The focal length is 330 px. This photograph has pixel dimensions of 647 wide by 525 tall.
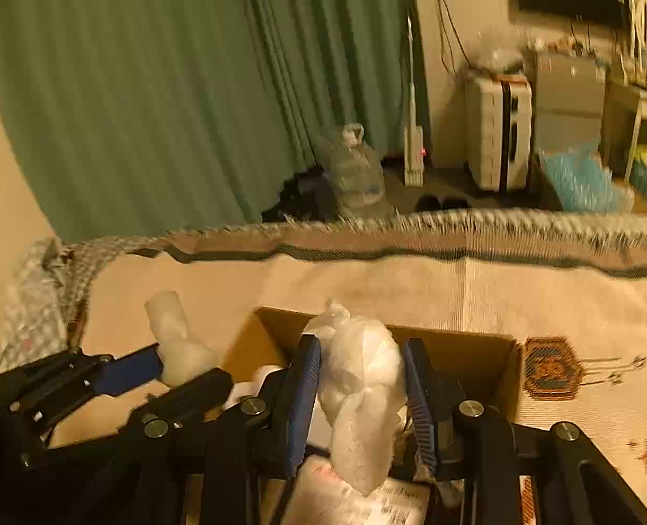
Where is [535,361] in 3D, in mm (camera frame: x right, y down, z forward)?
(210, 101, 267)

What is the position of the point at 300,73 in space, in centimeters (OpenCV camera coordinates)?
(-16.8, -116.0, 177.1)

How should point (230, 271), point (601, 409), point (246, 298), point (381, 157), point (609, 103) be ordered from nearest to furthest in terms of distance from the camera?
point (601, 409) → point (246, 298) → point (230, 271) → point (609, 103) → point (381, 157)

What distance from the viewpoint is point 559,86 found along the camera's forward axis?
1043mm

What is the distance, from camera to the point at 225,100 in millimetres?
1412

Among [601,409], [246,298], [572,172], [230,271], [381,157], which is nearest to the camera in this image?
[601,409]

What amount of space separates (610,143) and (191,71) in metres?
2.208

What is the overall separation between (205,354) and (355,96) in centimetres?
198.3

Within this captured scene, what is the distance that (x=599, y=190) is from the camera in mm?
939

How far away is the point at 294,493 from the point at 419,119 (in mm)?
1977

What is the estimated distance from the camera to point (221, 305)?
1.395 feet

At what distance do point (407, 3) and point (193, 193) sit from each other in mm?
1518

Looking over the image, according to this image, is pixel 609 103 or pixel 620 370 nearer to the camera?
pixel 620 370

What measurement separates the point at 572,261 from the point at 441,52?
164.8 centimetres

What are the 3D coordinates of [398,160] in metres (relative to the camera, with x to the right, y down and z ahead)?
(0.481, -0.668, 2.022)

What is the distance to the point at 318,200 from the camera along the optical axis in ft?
5.858

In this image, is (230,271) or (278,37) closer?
(230,271)

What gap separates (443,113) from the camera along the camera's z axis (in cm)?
168.7

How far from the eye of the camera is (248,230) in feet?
1.706

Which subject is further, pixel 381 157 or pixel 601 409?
pixel 381 157

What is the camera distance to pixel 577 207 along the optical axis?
97.7 cm

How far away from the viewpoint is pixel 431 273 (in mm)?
369

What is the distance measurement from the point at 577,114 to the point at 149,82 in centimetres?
187.1
